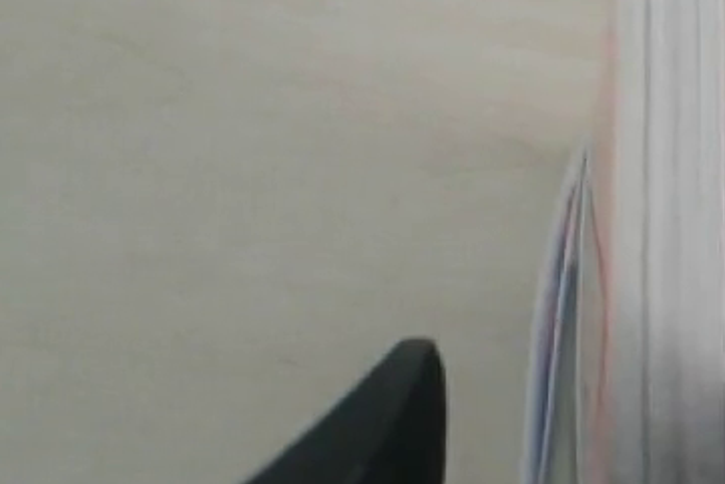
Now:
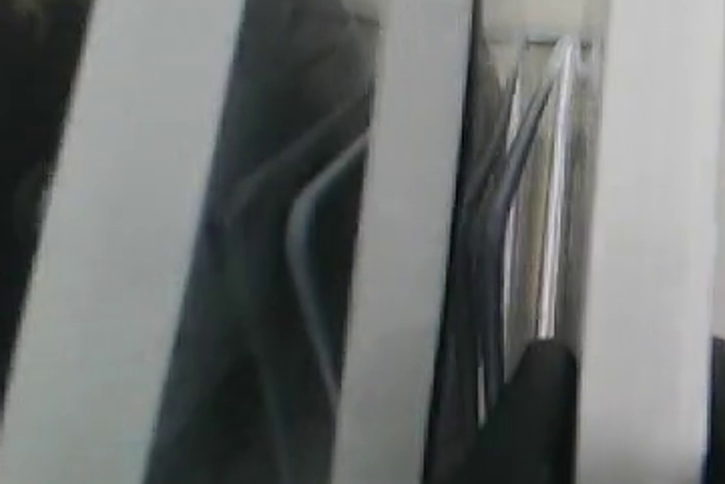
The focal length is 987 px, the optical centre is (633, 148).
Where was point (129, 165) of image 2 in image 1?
out of view
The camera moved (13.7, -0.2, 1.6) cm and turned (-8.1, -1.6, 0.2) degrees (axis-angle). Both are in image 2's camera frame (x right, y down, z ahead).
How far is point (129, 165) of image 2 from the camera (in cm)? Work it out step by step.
Same point in image 1: out of view, so can't triangulate
Estimated depth ~ 11.9 cm
